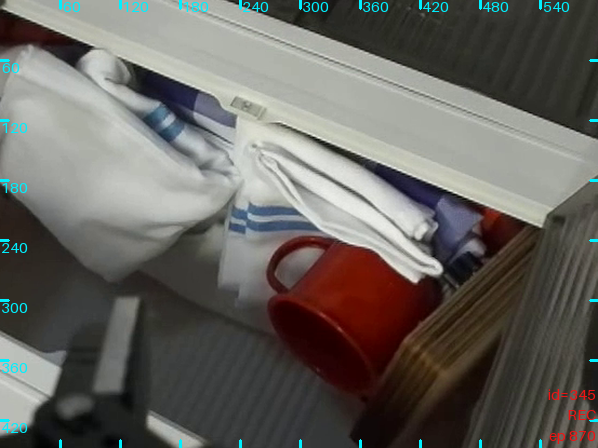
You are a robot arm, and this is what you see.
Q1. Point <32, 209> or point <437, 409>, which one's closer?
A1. The closer one is point <437, 409>.

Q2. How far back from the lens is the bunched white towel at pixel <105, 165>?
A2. 532 mm.

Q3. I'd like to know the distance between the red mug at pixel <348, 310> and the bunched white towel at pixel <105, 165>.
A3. Best guess: 191 mm.

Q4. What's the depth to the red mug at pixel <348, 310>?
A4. It's roughly 495 mm from the lens.

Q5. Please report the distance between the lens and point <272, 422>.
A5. The camera is 655 mm from point <272, 422>.

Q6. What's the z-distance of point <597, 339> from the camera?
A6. The camera is 164 mm from point <597, 339>.

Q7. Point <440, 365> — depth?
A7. I'd estimate 417 mm.

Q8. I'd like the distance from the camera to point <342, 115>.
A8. Estimated at 477 mm.

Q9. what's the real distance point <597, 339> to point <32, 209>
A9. Around 480 mm, point to point.

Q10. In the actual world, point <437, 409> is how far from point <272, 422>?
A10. About 230 mm apart.

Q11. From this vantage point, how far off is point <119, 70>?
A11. Around 511 mm.

